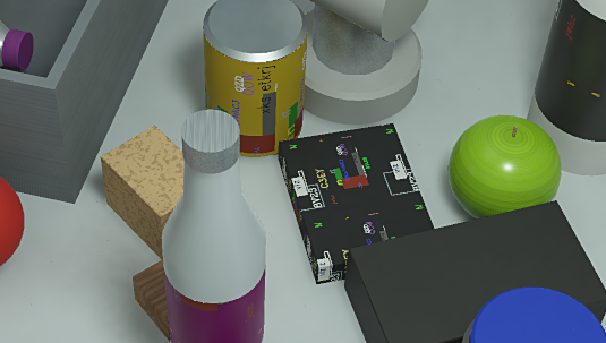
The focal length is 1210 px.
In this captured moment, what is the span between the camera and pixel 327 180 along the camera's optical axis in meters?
0.885

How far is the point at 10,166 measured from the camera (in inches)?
34.41

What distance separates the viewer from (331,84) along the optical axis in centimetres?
93.0

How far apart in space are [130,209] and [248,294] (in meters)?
0.178

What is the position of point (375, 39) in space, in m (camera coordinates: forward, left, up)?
(0.912, -0.054, 0.099)

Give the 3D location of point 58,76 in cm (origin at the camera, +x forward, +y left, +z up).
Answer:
(80.6, 16.0, 6.2)

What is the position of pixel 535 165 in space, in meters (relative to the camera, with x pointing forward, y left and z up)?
(0.840, -0.162, 0.004)

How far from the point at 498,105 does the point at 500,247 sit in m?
0.184

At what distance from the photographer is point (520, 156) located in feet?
2.754

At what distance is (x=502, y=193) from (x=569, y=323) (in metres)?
0.153

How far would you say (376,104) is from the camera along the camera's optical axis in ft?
3.061

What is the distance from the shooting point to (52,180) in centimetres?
87.5

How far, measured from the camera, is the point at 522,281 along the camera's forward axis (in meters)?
0.803

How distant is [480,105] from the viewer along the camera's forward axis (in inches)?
38.17

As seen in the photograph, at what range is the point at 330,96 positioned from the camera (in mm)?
927
